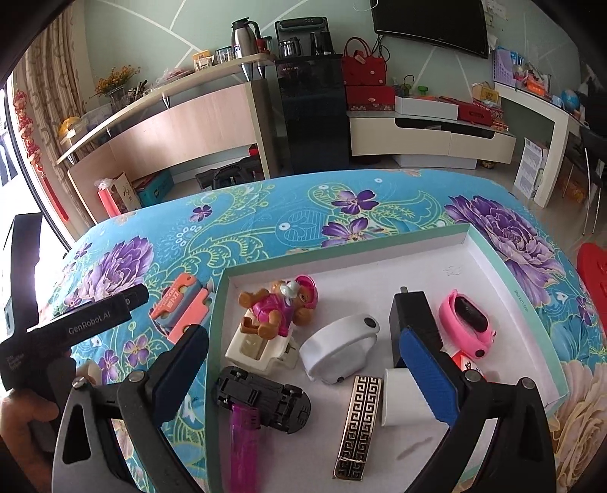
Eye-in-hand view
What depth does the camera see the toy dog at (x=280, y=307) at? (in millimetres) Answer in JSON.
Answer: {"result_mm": 165}
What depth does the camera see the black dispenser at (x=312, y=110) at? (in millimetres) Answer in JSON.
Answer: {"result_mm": 1000}
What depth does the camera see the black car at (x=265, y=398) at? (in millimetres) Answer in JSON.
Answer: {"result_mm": 142}
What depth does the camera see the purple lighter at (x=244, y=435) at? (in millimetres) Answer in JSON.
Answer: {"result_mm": 118}
